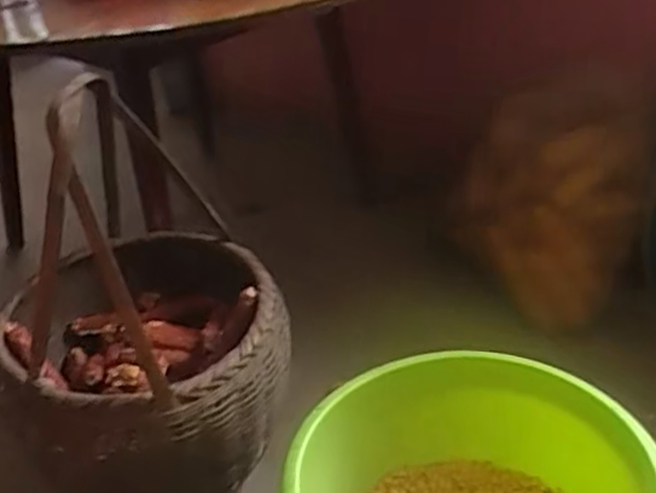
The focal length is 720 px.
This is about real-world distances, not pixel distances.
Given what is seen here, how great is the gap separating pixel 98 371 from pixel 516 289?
2.734 ft

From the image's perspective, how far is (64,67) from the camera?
55.39 inches

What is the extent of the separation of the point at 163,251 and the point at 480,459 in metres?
0.561

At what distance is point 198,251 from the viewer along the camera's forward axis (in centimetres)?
107.6

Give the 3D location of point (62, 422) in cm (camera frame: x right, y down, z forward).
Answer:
(-31.3, 20.7, 84.1)

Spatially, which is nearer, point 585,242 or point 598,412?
point 598,412

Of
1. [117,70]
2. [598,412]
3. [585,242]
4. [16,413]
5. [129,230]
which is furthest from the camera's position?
[585,242]

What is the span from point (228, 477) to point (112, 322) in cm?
31.4

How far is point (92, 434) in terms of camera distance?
32.51 inches

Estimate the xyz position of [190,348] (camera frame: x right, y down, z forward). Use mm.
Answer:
(-192, 143, 1004)

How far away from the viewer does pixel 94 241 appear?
79.8cm

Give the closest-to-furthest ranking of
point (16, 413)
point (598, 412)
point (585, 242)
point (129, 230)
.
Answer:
point (598, 412)
point (16, 413)
point (129, 230)
point (585, 242)

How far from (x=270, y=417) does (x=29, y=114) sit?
908mm

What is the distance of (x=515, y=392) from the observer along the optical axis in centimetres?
81.5

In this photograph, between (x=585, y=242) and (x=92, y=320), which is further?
(x=585, y=242)

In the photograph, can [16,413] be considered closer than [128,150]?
Yes

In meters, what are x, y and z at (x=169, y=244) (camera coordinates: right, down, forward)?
(-0.245, -0.003, 1.109)

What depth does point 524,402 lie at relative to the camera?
32.12 inches

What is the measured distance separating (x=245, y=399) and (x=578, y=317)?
0.776 m

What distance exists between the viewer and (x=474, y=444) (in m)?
0.870

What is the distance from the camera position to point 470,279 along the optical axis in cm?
150.1

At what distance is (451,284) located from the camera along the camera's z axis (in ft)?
5.084

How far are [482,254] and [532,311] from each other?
14.8cm
